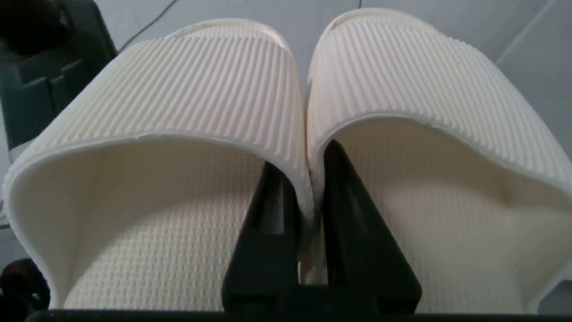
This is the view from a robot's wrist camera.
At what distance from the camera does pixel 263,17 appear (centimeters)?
75.2 centimeters
